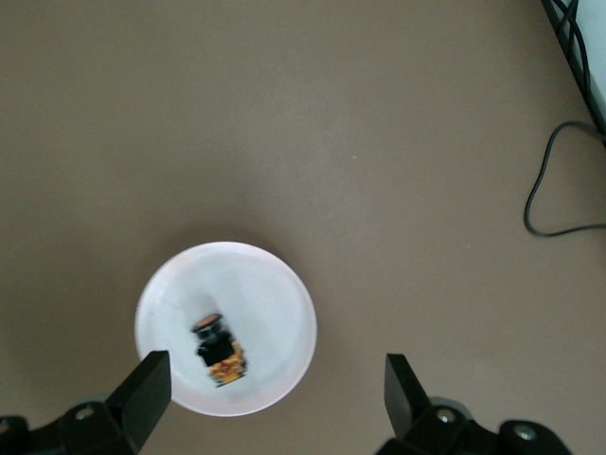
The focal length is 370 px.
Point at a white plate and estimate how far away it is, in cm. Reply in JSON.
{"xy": [239, 280], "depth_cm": 39.0}
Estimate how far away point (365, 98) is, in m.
0.388
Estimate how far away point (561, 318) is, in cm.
41.4
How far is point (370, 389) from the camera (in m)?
0.408
